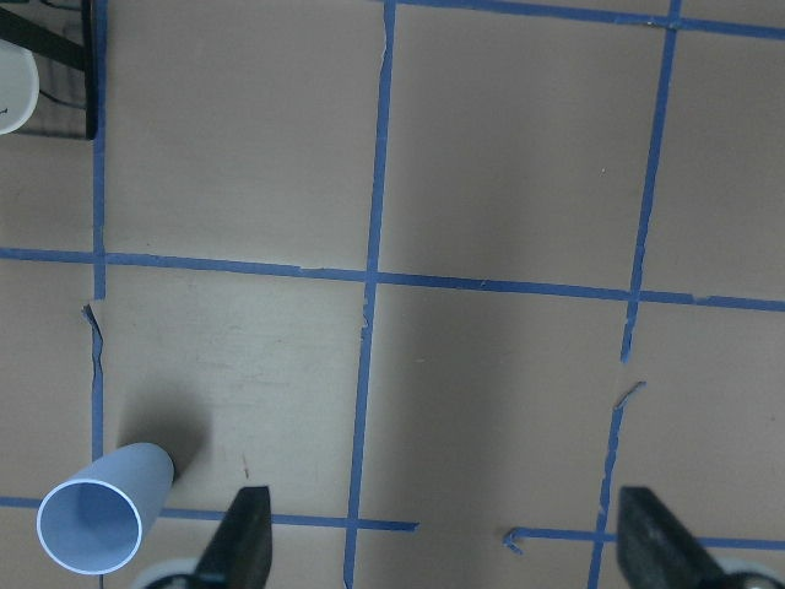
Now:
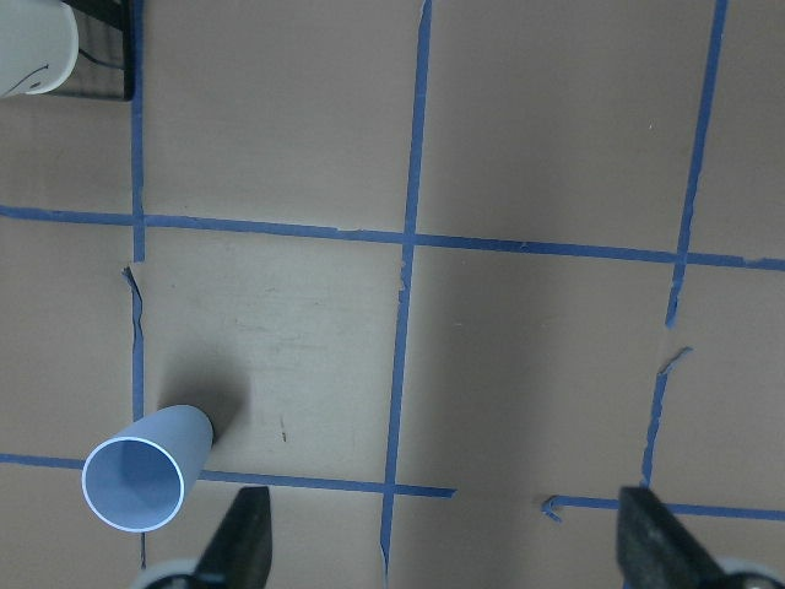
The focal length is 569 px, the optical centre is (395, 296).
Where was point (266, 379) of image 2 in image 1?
[229, 416]
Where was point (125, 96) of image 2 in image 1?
[87, 135]
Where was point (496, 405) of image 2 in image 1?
[457, 439]
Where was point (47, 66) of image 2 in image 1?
[6, 111]
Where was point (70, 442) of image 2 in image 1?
[25, 482]
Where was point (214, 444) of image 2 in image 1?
[174, 482]
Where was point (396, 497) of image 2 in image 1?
[359, 532]
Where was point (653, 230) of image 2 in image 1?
[606, 268]
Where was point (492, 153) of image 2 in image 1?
[451, 195]
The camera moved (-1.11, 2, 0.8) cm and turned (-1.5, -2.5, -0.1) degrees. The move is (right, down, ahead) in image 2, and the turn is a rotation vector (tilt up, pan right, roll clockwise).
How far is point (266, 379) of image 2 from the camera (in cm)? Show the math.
In image 1: (229, 416)
Lens distortion: small
Corrected for the turn = (229, 416) rotated by (1.5, 2.5, 0.1) degrees = (256, 399)
Shift in y = 399 − 379 = 20 px
Pixels from centre = 399 − 296 = 103 px
Depth = (focal length × move down − pixels from centre × move ahead) / shift = (569 × 2 − 103 × 0.8) / 20 = (1138 − 82.4) / 20 = 1055.6 / 20 = 52.8 cm
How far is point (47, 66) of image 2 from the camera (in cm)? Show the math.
In image 1: (6, 111)
Lens distortion: small
Corrected for the turn = (6, 111) rotated by (1.5, 2.5, 0.1) degrees = (39, 99)
Shift in y = 99 − 66 = 33 px
Pixels from centre = 99 − 296 = -197 px
Depth = (focal length × move down − pixels from centre × move ahead) / shift = (569 × 2 − (-197) × 0.8) / 33 = (1138 − (-157.6)) / 33 = 1295.6 / 33 = 39.3 cm
